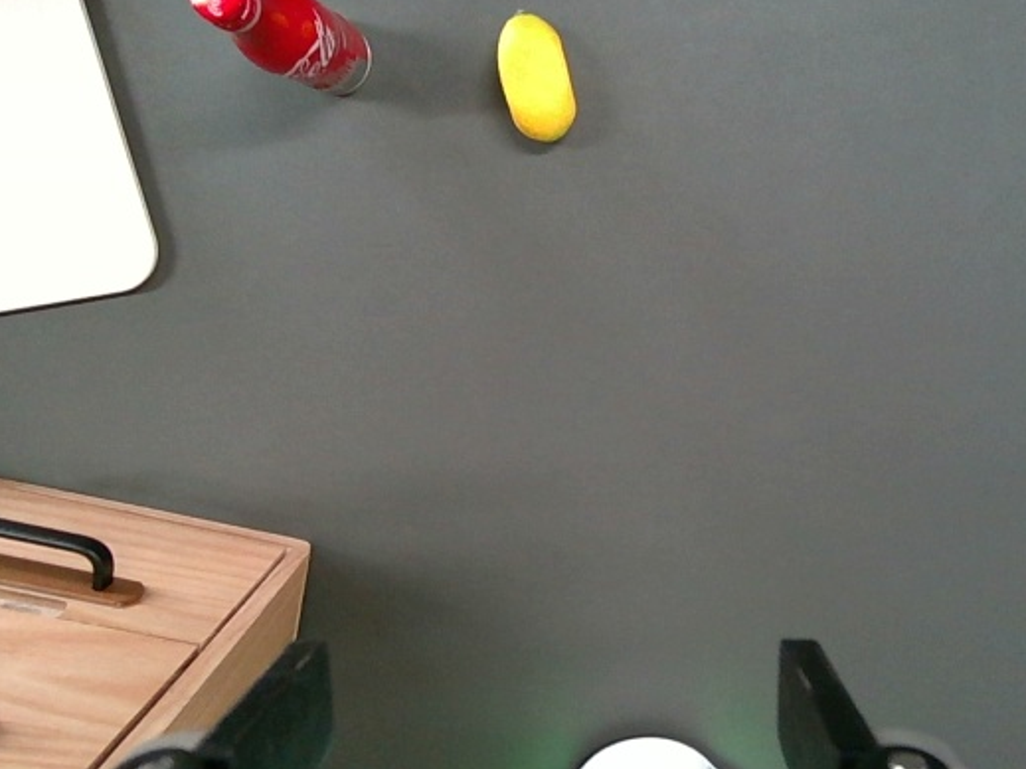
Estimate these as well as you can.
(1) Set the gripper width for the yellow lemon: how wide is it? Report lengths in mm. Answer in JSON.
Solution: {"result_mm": 45}
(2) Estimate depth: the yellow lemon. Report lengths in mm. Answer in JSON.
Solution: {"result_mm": 508}
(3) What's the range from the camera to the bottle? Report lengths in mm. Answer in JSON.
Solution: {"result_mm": 423}
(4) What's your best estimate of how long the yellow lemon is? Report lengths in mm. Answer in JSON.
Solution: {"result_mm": 86}
